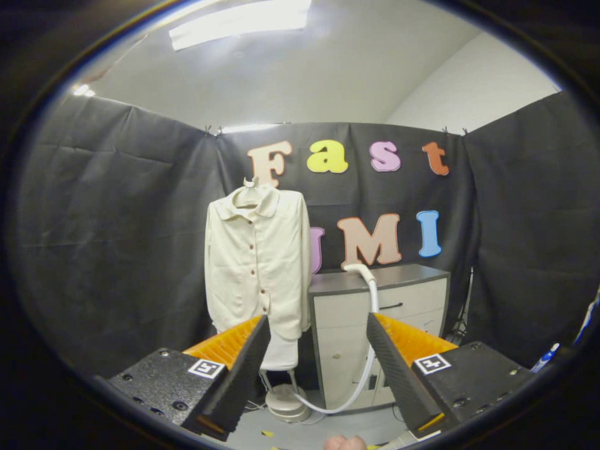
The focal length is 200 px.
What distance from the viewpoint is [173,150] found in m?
0.86

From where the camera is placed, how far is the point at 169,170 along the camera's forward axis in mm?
838

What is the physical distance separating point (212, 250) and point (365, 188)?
2.824 ft

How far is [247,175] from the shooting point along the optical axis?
1.14 metres

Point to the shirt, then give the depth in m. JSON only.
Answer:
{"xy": [257, 269], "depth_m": 0.710}

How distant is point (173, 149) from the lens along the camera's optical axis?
33.89 inches

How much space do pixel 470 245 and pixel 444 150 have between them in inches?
31.22

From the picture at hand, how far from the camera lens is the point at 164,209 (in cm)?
79.4

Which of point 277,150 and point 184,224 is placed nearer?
point 184,224

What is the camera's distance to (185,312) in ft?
2.42

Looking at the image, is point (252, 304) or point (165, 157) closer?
point (252, 304)

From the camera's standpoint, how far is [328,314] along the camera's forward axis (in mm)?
642

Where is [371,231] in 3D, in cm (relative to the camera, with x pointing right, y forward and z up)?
(39.0, 107.1, -3.9)

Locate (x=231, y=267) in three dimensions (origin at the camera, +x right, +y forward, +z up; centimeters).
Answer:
(-26.0, 72.4, -18.0)

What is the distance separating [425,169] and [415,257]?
2.139 feet

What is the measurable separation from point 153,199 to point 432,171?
156.9 cm

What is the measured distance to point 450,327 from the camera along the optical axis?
3.349 ft

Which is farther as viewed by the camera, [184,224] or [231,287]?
[184,224]
